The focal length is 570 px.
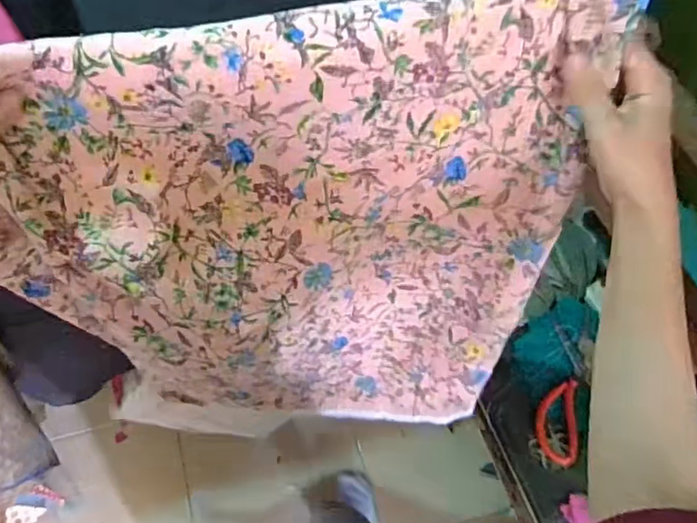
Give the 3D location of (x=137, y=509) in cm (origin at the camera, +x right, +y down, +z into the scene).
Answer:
(-46.1, 54.0, 119.2)

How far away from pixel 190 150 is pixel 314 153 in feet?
0.294

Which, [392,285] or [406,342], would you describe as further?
[406,342]

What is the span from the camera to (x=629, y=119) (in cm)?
39.1

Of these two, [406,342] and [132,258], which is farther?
[406,342]

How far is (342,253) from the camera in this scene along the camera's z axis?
478 millimetres

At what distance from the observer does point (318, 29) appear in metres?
0.355

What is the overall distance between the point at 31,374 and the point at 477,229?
1.174 metres

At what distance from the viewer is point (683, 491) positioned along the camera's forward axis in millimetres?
372

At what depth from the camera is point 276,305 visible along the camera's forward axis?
472 millimetres

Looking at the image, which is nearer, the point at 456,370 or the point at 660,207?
the point at 660,207

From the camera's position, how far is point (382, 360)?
0.656m

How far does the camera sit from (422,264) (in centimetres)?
54.4

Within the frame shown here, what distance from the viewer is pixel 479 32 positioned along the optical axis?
1.241ft

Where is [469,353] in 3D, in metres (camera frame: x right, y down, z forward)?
(0.121, 0.096, 0.604)

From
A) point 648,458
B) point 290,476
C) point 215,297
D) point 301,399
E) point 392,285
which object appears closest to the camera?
point 648,458

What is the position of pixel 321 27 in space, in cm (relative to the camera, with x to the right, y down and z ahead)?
(-1.8, -14.2, 35.5)

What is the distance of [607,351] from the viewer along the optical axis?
0.419 metres

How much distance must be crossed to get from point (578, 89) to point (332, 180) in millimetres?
175

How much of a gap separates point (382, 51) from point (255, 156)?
0.376 ft

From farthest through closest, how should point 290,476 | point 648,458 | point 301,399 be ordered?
point 290,476
point 301,399
point 648,458

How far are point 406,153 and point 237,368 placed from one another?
0.832 ft

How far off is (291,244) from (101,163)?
0.495 ft
